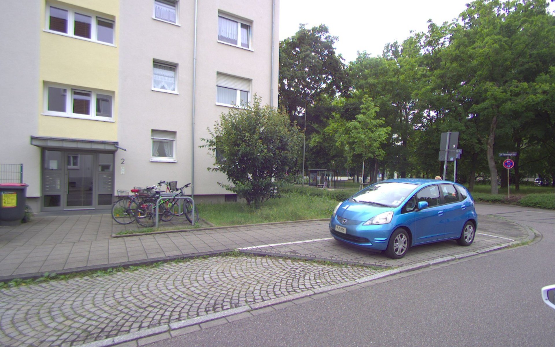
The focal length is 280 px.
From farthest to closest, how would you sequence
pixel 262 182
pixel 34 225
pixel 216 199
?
pixel 216 199
pixel 262 182
pixel 34 225

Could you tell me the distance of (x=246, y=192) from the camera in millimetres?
10426

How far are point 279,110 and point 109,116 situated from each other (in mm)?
6548

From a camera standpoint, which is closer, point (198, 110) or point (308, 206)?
point (308, 206)

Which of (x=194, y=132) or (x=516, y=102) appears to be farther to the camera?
(x=516, y=102)

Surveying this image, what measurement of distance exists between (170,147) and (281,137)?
5138 millimetres

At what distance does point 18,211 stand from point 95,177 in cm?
342

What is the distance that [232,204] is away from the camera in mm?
11048

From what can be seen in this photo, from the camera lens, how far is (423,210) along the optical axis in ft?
19.4

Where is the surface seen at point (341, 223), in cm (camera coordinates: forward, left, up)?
(588, -128, -94)

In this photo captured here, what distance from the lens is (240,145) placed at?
9111mm

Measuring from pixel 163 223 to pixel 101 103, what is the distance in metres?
8.27

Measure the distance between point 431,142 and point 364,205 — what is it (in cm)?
2391

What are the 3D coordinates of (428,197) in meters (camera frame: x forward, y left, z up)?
(6.66, -3.48, -0.50)

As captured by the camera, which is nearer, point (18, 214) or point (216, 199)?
point (18, 214)

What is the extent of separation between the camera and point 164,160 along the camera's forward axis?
38.3 feet

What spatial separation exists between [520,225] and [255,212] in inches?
351

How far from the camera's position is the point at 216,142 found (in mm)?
9614

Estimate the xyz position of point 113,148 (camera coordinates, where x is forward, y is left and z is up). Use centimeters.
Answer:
(1081, 632, 100)

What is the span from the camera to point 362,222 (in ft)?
18.2

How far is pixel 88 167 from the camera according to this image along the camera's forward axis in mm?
12638

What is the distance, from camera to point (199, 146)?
488 inches

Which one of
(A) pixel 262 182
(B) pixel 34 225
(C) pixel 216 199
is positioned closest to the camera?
(B) pixel 34 225
